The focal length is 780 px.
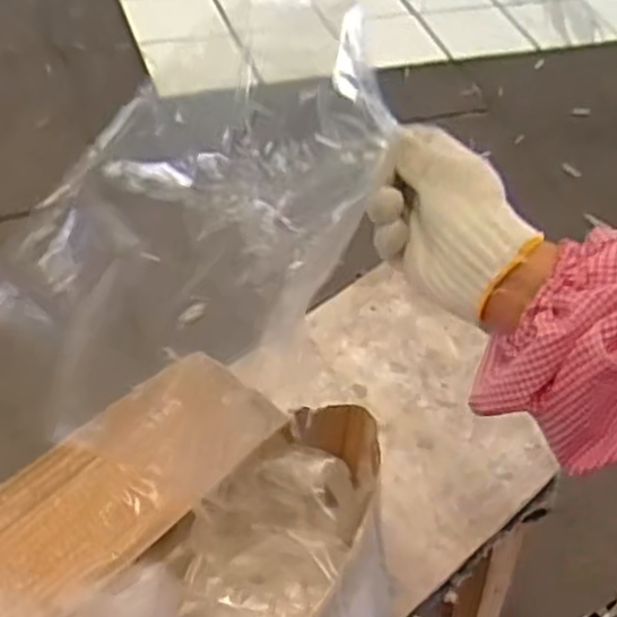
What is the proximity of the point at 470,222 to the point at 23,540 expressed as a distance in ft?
1.06

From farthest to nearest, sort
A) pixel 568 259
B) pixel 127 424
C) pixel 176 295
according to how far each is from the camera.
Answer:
pixel 127 424
pixel 568 259
pixel 176 295

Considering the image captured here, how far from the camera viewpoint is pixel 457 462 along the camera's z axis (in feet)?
2.50

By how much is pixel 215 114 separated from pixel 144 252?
84 millimetres

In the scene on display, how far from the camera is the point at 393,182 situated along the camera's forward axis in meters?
0.52

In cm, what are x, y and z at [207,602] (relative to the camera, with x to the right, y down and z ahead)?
(-7.9, 23.0, 58.5)

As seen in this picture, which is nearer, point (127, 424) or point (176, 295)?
point (176, 295)

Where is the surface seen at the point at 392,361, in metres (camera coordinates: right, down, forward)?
(0.093, 0.059, 0.859)

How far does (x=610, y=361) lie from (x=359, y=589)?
221 mm

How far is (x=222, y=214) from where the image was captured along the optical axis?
1.320 ft

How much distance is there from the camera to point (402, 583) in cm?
66.1

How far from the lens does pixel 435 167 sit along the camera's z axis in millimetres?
492

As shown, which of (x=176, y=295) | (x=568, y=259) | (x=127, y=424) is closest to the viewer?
(x=176, y=295)

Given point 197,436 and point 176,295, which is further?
point 197,436

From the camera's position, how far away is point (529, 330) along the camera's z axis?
0.46m

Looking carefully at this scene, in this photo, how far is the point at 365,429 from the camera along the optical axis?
549 millimetres

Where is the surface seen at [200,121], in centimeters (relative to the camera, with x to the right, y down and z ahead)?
(-5.1, -8.6, 39.8)

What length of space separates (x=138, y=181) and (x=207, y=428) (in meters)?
0.22

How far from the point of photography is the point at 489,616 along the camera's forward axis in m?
1.09

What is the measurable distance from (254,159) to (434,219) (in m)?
0.12

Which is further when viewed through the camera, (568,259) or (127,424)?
(127,424)

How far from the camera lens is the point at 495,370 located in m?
0.49

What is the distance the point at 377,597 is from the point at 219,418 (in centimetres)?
17.6
